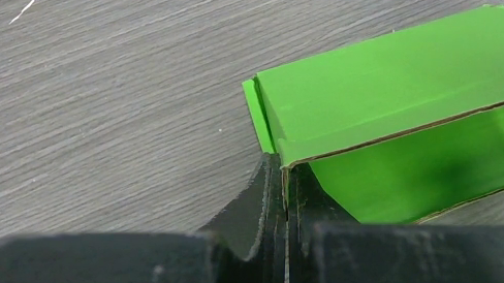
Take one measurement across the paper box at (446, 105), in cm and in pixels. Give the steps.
True span ~ 8.0 cm
Opposite edges: (423, 24), (474, 198)
Span in the image = sqrt((474 - 423)**2 + (198 - 24)**2) = 181 px
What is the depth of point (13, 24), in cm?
23.1
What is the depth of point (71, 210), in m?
0.184
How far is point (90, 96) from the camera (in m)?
0.209
